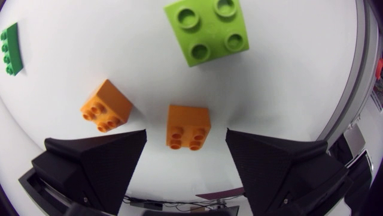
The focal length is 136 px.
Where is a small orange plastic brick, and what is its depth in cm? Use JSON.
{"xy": [188, 126], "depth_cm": 9.3}
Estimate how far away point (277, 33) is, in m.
0.065
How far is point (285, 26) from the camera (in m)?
0.061
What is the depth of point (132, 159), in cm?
8.4
